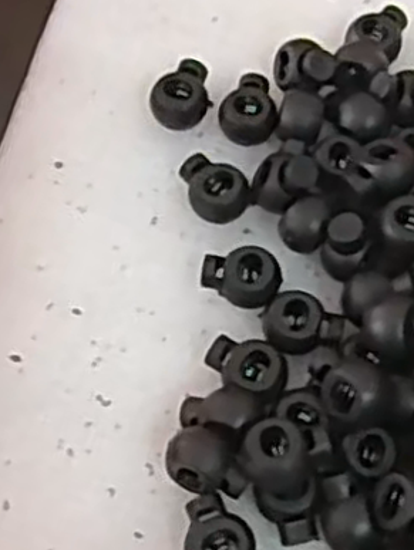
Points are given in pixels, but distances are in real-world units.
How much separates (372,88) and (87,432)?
133mm

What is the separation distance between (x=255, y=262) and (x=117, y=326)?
0.144 ft

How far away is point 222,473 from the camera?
0.249 m

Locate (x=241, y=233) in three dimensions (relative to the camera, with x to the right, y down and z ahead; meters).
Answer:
(0.010, -0.012, 0.291)

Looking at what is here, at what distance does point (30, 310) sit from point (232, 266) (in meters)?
0.060

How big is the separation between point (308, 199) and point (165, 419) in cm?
7.4

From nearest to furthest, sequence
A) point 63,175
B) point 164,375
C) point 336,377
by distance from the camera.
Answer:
point 336,377, point 164,375, point 63,175

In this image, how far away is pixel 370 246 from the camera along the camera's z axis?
10.68 inches

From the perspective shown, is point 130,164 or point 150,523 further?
point 130,164

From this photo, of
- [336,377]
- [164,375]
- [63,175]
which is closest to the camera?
[336,377]

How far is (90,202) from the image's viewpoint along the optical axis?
0.298 meters

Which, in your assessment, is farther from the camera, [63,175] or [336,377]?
[63,175]

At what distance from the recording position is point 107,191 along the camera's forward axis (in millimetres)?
299

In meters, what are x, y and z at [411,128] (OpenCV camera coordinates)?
(0.062, -0.044, 0.290)

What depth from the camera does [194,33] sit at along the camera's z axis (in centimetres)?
32.3

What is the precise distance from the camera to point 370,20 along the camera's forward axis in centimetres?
30.9

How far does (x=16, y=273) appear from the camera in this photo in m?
0.287

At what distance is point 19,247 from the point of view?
29.0cm

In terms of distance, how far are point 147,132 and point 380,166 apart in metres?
0.077

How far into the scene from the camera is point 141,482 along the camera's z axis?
261 mm

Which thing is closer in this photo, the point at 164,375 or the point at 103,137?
the point at 164,375

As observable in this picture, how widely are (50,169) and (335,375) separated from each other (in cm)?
11.4

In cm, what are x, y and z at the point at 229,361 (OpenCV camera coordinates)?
(0.6, 2.4, 26.4)
